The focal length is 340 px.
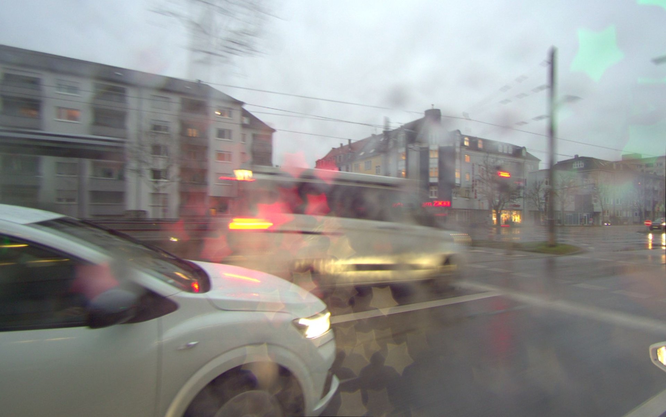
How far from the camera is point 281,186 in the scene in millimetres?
4887

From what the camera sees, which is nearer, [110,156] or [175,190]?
[110,156]

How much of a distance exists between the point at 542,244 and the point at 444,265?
1068 centimetres

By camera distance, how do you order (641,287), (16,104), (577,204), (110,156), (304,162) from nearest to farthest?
(304,162)
(641,287)
(110,156)
(16,104)
(577,204)

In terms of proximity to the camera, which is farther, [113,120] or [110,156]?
[113,120]

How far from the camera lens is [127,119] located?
36.9 metres

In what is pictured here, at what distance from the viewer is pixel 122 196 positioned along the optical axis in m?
37.7

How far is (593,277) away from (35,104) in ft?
151

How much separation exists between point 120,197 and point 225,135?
1354 centimetres

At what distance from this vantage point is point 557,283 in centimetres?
713

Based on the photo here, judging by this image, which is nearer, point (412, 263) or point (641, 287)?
point (412, 263)

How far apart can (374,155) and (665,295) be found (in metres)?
66.2

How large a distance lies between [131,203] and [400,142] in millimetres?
43373

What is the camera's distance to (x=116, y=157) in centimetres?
805

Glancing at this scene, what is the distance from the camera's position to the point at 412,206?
6082 mm

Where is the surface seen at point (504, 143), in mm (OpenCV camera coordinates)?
(35138, -13483, 71086)

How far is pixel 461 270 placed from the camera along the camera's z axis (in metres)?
6.58

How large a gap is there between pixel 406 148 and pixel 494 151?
20261mm

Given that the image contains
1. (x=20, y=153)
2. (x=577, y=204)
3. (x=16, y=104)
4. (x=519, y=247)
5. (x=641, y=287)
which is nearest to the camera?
(x=20, y=153)

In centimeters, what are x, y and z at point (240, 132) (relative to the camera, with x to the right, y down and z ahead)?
(-1398, -1103, 5010)

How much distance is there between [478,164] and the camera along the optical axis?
66173 mm

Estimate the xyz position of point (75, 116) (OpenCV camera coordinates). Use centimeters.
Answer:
(-3009, -1045, 3948)

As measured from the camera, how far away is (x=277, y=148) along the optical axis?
4.86 metres
